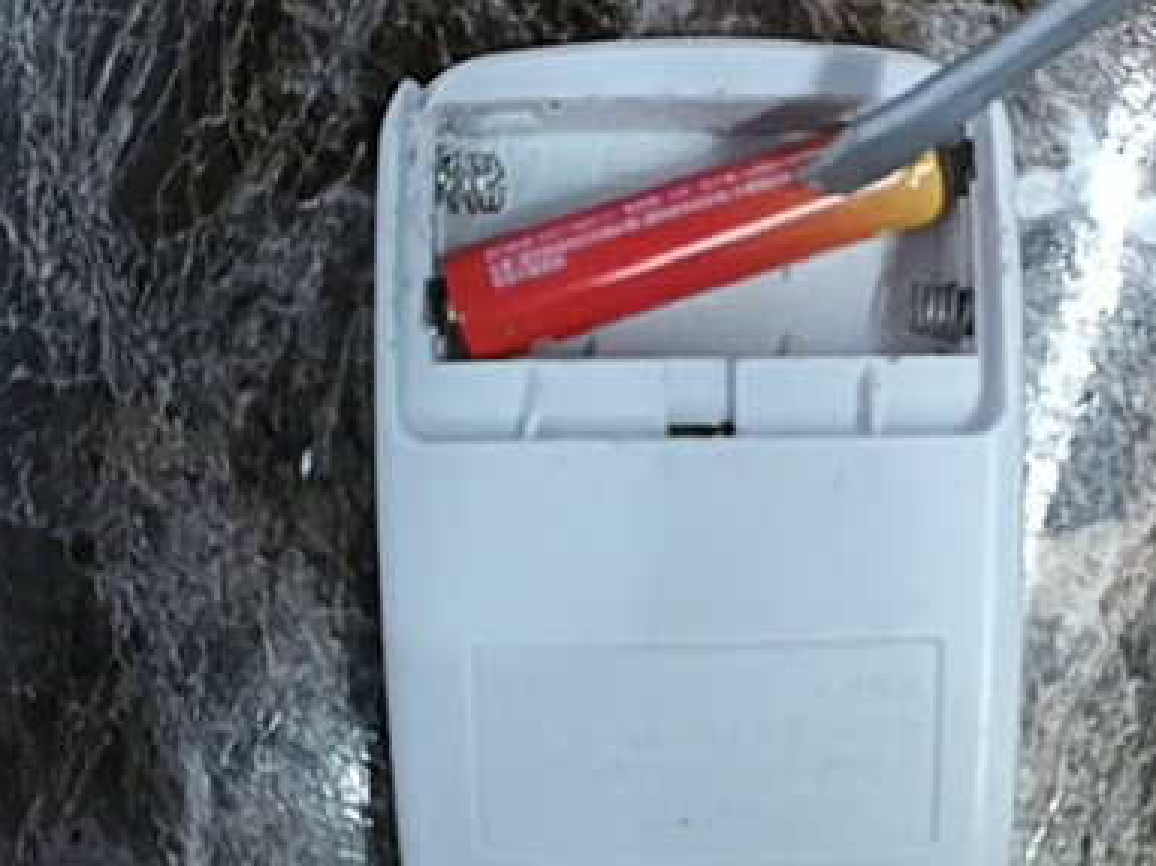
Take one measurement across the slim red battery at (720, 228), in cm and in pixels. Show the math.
Actual size ≈ 4.8 cm
Edge pixels: (432, 321), (952, 154)
Size in pixels = √((952 - 432)² + (321 - 154)²) = 546 px
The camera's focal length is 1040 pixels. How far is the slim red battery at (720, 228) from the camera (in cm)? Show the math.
Depth = focal length · actual size / size in pixels = 1040 · 4.8 / 546 = 9.1 cm
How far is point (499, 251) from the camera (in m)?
0.086
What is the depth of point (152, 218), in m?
0.094
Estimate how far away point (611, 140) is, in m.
0.091
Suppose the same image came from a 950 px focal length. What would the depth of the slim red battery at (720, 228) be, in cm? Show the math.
Depth = focal length · actual size / size in pixels = 950 · 4.8 / 546 = 8.4 cm
